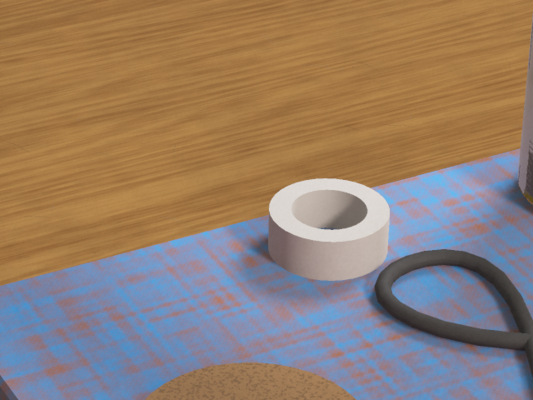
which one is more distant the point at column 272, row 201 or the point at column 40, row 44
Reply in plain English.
The point at column 40, row 44 is farther.

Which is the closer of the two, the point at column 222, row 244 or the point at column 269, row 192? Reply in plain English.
Looks like the point at column 222, row 244.

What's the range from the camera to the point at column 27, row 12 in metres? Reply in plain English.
Roughly 2.5 meters from the viewpoint.

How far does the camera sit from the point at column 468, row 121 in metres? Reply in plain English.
The depth is 2.3 meters.

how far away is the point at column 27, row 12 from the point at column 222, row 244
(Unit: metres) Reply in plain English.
1.6 meters or so.

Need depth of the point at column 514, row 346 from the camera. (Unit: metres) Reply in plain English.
About 0.9 meters from the camera.

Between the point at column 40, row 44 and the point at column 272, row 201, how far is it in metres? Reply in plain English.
Somewhere around 1.5 meters.

